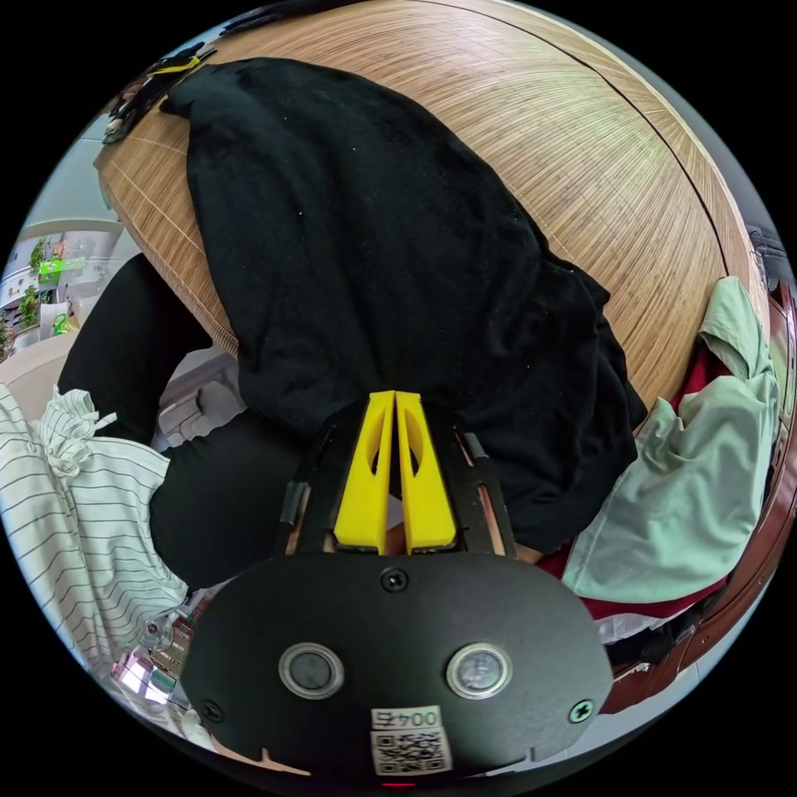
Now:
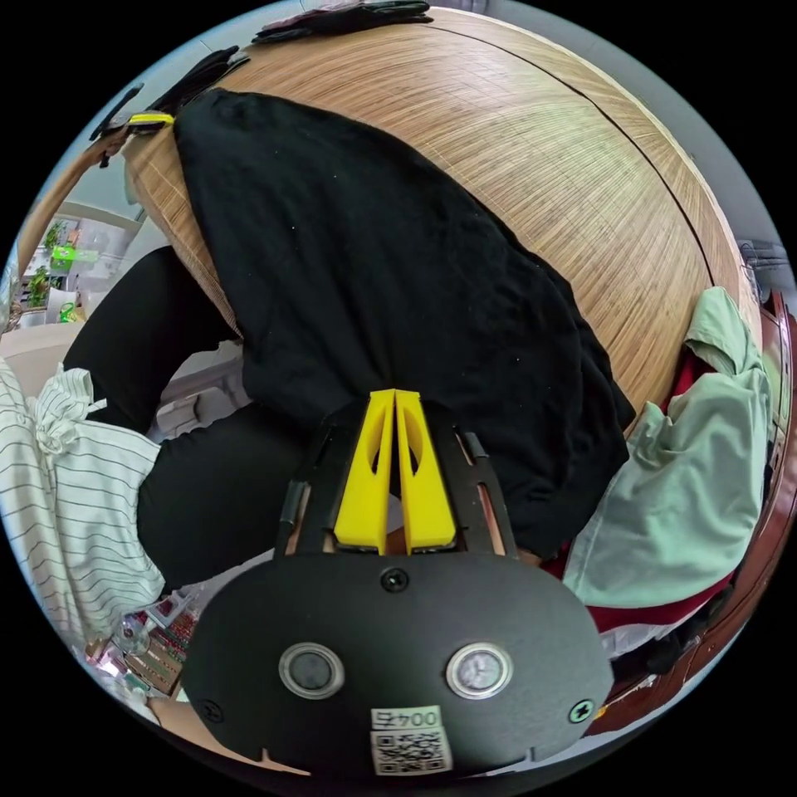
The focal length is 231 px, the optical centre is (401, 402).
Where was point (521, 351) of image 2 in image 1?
[533, 355]
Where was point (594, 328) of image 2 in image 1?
[611, 323]
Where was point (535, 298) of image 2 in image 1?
[551, 294]
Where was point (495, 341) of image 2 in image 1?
[504, 345]
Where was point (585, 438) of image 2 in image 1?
[595, 441]
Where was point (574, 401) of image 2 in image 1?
[586, 407]
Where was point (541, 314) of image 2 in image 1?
[557, 313]
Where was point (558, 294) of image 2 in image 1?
[577, 290]
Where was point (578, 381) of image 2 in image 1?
[592, 386]
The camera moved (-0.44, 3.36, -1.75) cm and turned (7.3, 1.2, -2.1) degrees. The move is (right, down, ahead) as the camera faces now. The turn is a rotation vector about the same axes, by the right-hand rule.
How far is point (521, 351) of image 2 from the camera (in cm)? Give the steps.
Match in image 1: (533, 355)
Lens distortion: too large to triangulate
Depth by eye ≈ 19.1 cm
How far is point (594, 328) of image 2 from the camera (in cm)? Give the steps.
Match in image 1: (611, 323)
Lens distortion: too large to triangulate
Depth by eye ≈ 20.3 cm
